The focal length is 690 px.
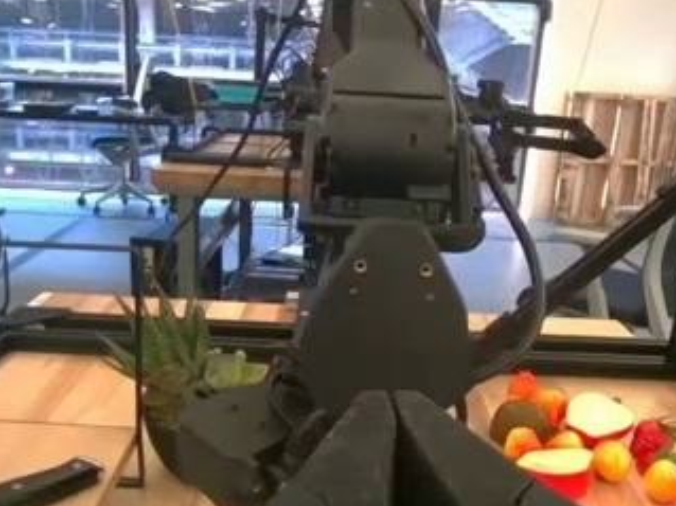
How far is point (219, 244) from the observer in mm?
2648

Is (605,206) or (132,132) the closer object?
(132,132)

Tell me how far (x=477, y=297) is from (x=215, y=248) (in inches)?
51.16

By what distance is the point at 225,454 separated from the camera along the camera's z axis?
0.902 feet

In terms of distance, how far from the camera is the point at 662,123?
14.628 feet

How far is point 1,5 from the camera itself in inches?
162.10

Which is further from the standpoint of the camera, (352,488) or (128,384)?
(128,384)

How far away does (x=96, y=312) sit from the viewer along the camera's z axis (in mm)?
797

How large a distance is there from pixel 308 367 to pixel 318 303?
0.076ft

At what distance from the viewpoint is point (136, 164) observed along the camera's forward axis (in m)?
3.918

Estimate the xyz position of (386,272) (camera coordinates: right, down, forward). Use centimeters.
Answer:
(1.7, 0.7, 24.6)

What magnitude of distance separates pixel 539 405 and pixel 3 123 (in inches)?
157.38

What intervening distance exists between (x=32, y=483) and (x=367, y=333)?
269 millimetres

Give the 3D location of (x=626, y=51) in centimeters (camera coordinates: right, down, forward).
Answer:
(178.9, -124.2, 433.8)

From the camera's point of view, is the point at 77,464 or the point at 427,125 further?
the point at 77,464

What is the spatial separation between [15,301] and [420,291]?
3099mm

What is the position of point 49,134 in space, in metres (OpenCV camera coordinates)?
(-1.632, -0.666, 3.928)

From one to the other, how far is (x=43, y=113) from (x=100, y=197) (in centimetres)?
52.4

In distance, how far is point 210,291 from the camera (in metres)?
2.404

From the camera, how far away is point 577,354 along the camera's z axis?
741 millimetres

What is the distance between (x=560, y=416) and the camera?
1.954 feet

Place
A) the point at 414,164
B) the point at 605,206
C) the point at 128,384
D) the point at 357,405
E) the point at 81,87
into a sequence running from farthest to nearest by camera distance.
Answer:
1. the point at 605,206
2. the point at 81,87
3. the point at 128,384
4. the point at 414,164
5. the point at 357,405

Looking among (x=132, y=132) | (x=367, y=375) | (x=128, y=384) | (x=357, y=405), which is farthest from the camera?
(x=132, y=132)
